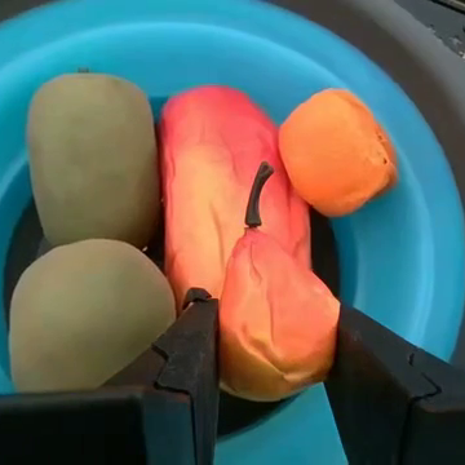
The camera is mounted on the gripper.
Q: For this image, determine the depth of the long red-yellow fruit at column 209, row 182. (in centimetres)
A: 13.7 cm
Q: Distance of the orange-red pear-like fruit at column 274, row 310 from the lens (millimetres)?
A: 86 mm
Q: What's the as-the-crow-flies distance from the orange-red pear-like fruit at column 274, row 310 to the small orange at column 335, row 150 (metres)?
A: 0.066 m
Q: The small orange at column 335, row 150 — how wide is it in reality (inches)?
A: 1.3 in
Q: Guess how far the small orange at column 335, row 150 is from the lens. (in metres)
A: 0.131 m
